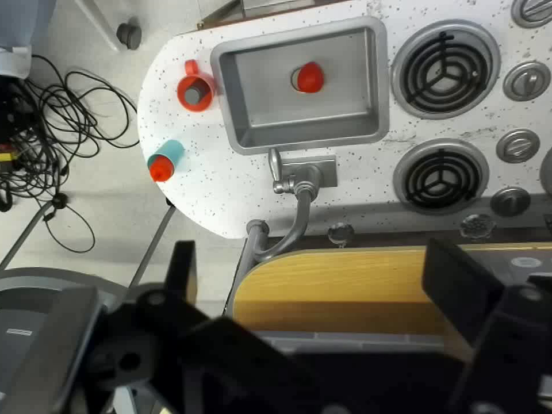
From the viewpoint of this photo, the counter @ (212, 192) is 76.4 centimeters away.
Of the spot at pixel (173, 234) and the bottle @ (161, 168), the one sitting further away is the spot at pixel (173, 234).
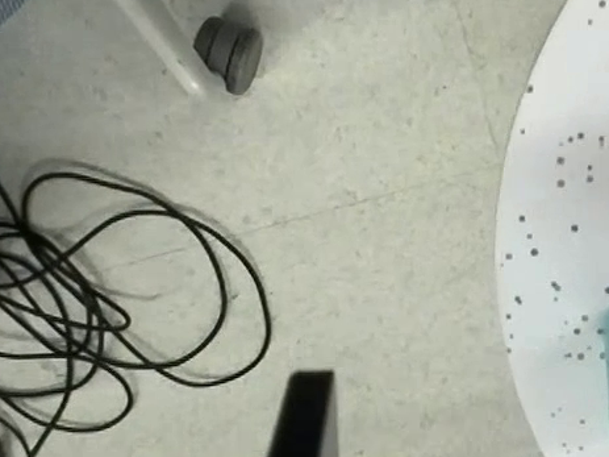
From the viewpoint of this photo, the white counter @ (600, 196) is 37.6 centimeters away.
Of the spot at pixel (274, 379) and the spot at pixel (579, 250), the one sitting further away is the spot at pixel (274, 379).
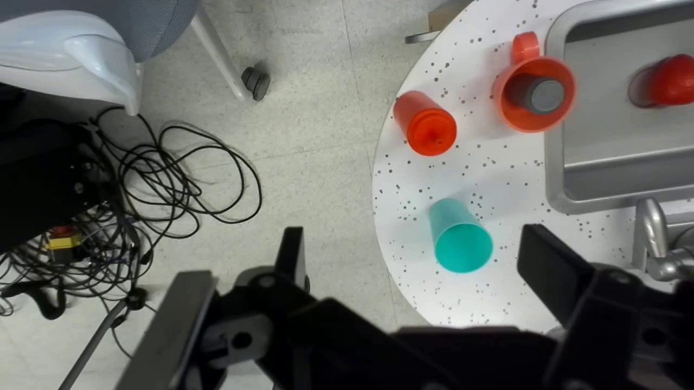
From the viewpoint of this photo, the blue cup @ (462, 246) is 30.6 centimeters away.
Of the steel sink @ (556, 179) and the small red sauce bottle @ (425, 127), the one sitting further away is the steel sink.
